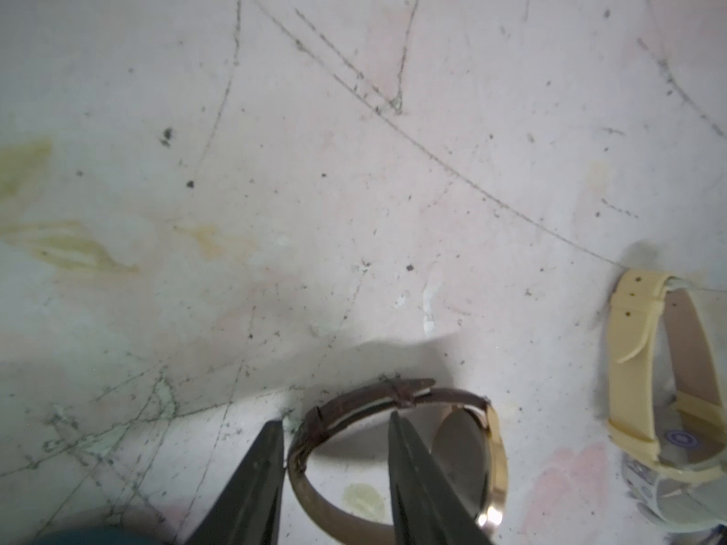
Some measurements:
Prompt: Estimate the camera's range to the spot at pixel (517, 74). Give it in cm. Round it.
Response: Approx. 11 cm

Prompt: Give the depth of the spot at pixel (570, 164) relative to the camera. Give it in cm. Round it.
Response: Approx. 12 cm

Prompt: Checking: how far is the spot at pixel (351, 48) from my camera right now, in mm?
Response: Approx. 93 mm

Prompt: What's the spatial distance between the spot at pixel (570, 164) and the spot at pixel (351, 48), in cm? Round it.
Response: Approx. 9 cm

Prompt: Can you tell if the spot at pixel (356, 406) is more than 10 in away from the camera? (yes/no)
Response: No

